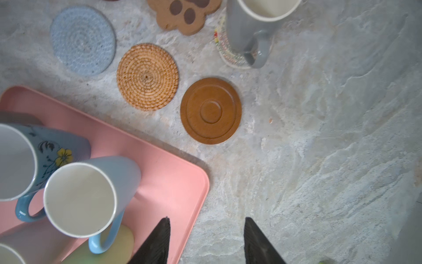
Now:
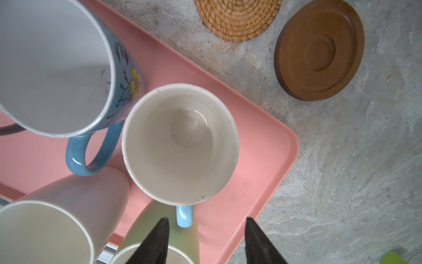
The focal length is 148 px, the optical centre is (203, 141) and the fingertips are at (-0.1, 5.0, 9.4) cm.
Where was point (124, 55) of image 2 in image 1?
[49, 146]
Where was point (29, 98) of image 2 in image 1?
out of view
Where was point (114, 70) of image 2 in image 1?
[36, 160]
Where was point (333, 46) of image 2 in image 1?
[220, 106]
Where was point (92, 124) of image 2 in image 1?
[26, 190]
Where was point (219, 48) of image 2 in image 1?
[140, 116]
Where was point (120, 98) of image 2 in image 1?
[45, 172]
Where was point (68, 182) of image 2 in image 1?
[20, 228]
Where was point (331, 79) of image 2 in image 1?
[224, 127]
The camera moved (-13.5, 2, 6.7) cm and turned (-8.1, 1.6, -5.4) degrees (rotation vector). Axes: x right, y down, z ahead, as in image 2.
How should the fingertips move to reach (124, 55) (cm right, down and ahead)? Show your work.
Match in image 1: (49, 146)
Lens distortion: small
With the camera's turn undone = (49, 146) rotated by (8.1, -1.6, 5.4) degrees = (39, 109)
Parallax in x = 39 - 124 = -85 px
Pixels from centre = 39 - 203 = -164 px
Depth = (focal length * move right - pixels from centre * move ahead) / parallax = (148 * (-13.5) - (-164) * 6.7) / (-85) = (-1998 - (-1098.8)) / (-85) = -899.2 / (-85) = 10.6 cm
Right of the camera ~ -5.7 cm
Down from the camera ~ -5.8 cm
From the fingertips = (right, down, depth) - fingertips = (-5.7, -5.8, 10.6) - (-0.1, 5.0, 9.4) = (-5.6, -10.8, 1.2) cm
Would the fingertips close on that exact spot? no
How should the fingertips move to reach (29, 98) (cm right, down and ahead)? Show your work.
Match in image 1: out of view, so can't triangulate
Depth ~ 10.4 cm
Right of the camera = (x - centre x) * depth / focal length = (29 - 203) * 10.4 / 148 = -12.2 cm
Down from the camera = (y - centre y) * depth / focal length = (98 - 141) * 10.4 / 148 = -3.0 cm
From the fingertips = (right, down, depth) - fingertips = (-12.2, -3.0, 10.4) - (-0.1, 5.0, 9.4) = (-12.1, -8.0, 1.0) cm
Would the fingertips close on that exact spot? no
